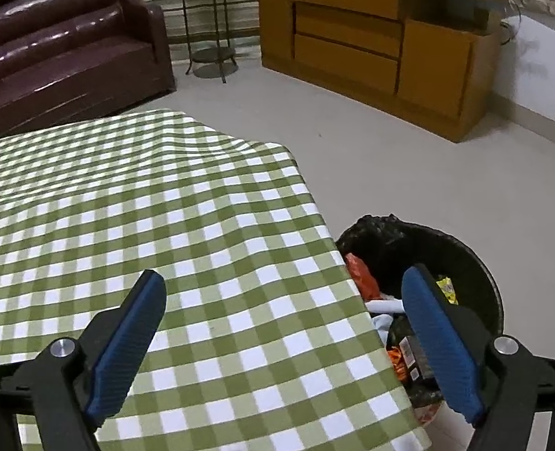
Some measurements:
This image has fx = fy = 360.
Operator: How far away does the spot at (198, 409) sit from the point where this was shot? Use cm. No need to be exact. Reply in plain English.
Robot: In camera coordinates, the spot at (198, 409) has a depth of 18 cm.
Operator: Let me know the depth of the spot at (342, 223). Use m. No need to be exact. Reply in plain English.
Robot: The spot at (342, 223) sits 1.11 m from the camera.
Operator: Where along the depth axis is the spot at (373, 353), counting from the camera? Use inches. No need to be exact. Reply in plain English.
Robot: Along the camera's viewing axis, the spot at (373, 353) is 8 in out.
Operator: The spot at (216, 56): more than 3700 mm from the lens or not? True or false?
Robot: false
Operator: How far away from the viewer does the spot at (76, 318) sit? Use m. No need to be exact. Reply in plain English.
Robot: The z-distance from the camera to the spot at (76, 318) is 0.22 m.
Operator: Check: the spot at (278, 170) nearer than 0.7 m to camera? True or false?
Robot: true
